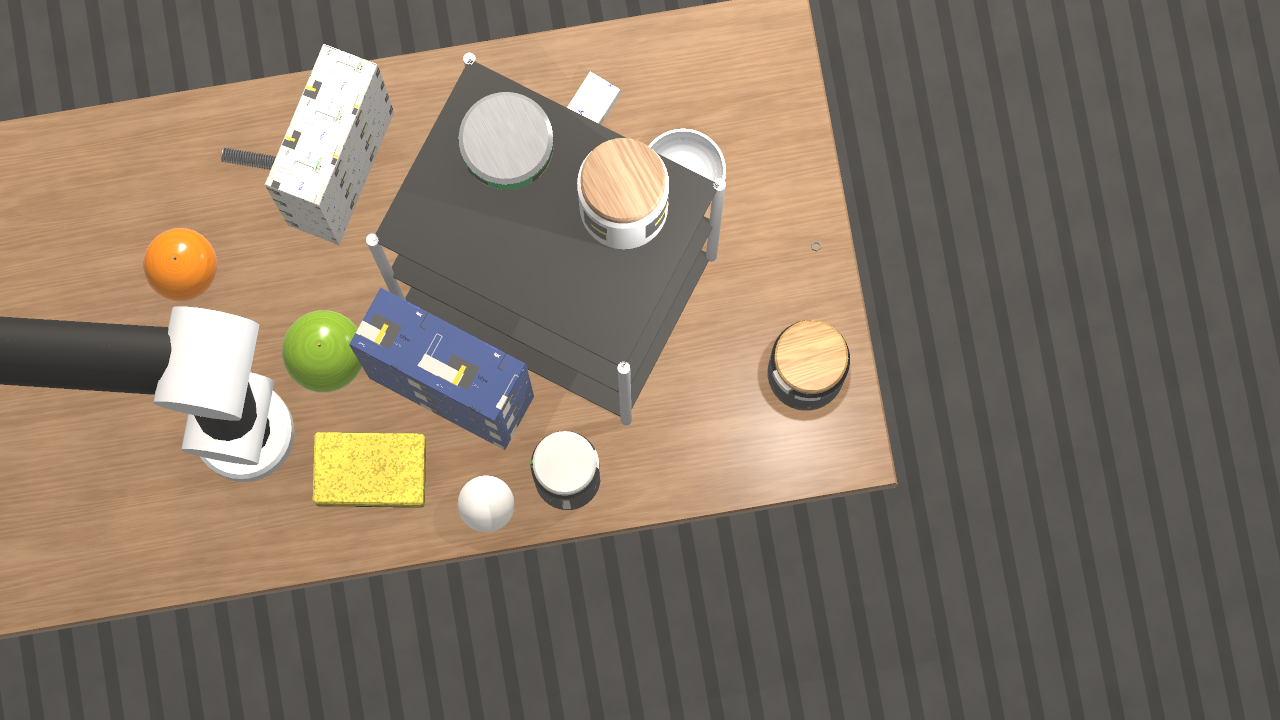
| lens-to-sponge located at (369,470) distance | 313 cm |
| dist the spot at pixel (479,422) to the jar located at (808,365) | 33 cm |
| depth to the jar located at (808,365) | 306 cm |
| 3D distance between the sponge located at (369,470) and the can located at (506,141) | 47 cm |
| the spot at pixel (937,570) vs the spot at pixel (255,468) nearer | the spot at pixel (255,468) |
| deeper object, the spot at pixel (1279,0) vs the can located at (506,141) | the spot at pixel (1279,0) |
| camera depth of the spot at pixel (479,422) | 302 cm |
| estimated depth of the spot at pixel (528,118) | 281 cm |
